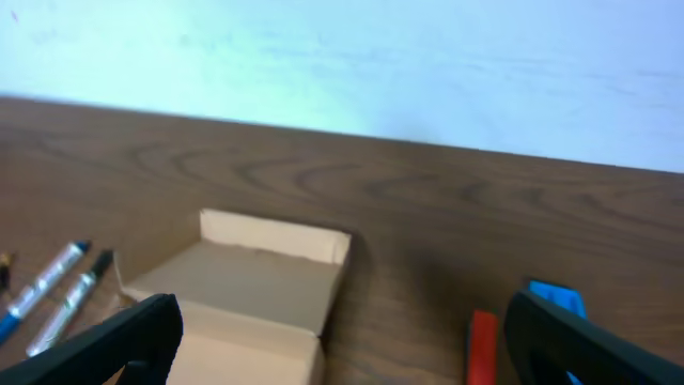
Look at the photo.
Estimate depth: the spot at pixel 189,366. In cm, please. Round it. 36
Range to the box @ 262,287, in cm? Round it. 36
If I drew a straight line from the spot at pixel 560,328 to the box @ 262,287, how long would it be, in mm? 317
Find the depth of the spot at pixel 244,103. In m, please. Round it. 0.58
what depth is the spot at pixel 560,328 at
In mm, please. 72
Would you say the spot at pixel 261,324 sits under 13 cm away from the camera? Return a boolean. false
